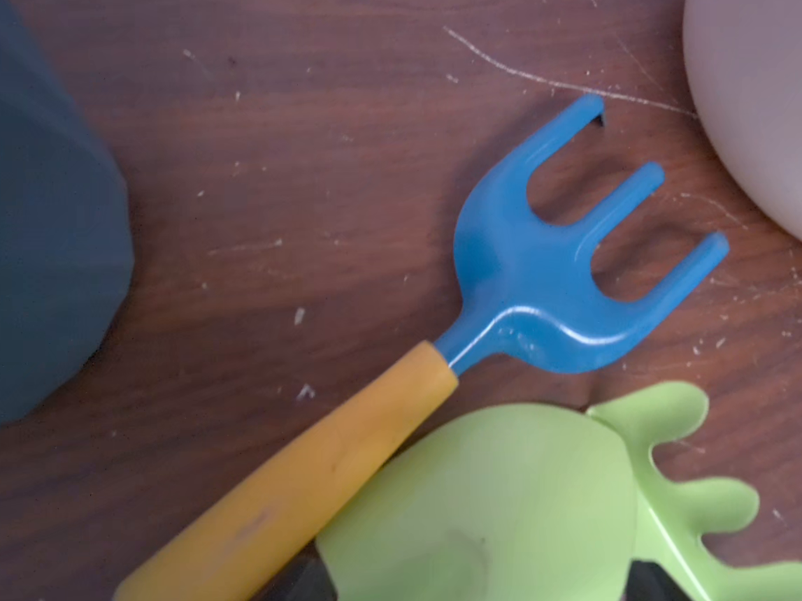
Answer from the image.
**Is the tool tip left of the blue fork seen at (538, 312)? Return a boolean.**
true

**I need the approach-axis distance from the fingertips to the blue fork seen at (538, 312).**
6.8 cm along the approach axis.

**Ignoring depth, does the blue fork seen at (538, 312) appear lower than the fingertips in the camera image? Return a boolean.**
False.

